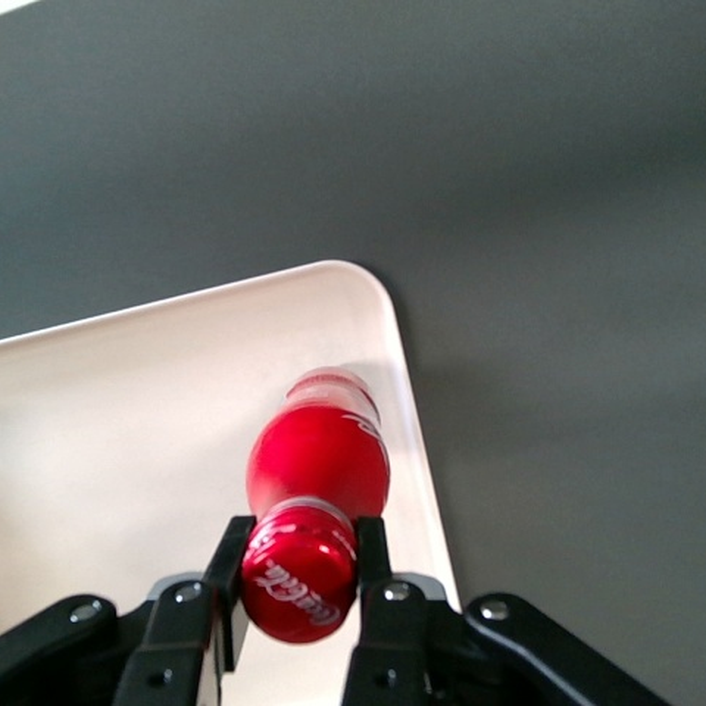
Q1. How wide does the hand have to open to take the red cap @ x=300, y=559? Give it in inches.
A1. approx. 1.0 in

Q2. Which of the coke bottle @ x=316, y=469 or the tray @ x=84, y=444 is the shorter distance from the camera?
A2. the coke bottle

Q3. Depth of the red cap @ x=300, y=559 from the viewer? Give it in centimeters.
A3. approx. 12.0 cm

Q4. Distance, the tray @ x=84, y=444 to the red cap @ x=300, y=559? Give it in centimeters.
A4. approx. 26.2 cm

